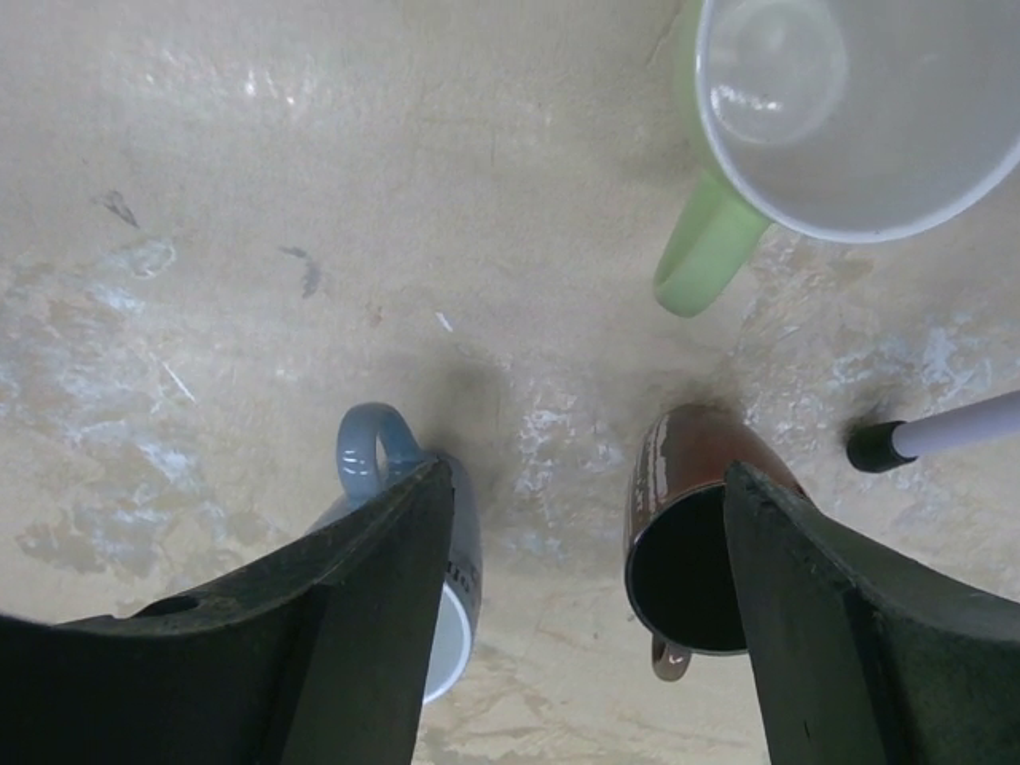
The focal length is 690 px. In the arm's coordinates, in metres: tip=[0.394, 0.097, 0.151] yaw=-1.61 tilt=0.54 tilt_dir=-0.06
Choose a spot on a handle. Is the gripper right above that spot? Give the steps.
Handle: at (717, 230)
Spot straight below the gripper: (581, 362)
Offset right in the picture ~ 0.034 m
Offset up in the picture ~ 0.056 m
Picture right, in the arm's axes = (cos(yaw), sin(yaw)) = (cos(-1.61), sin(-1.61)) = (-0.039, -0.999)
Picture up, in the arm's axes = (-sin(yaw), cos(yaw)) = (0.999, -0.039)
Move = offset right * picture right + offset up * picture up = 0.034 * (-0.039, -0.999) + 0.056 * (0.999, -0.039) = (0.055, -0.036) m
Goal = tip + move = (0.394, 0.097) + (0.055, -0.036) = (0.449, 0.061) m
Distance to move = sqrt(0.055**2 + (-0.036)**2) = 0.066 m
Lined up (within 0.02 m)? 0.066 >= 0.02, so no
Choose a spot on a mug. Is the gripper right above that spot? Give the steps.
Mug: at (864, 104)
Spot straight below the gripper: (581, 362)
Offset right in the picture ~ 0.096 m
Offset up in the picture ~ 0.096 m
Picture right, in the arm's axes = (cos(yaw), sin(yaw)) = (cos(-1.61), sin(-1.61)) = (-0.039, -0.999)
Picture up, in the arm's axes = (-sin(yaw), cos(yaw)) = (0.999, -0.039)
Move = offset right * picture right + offset up * picture up = 0.096 * (-0.039, -0.999) + 0.096 * (0.999, -0.039) = (0.092, -0.100) m
Goal = tip + move = (0.394, 0.097) + (0.092, -0.100) = (0.486, -0.003) m
Distance to move = sqrt(0.092**2 + (-0.100)**2) = 0.136 m
Lined up (within 0.02 m)? 0.136 >= 0.02, so no
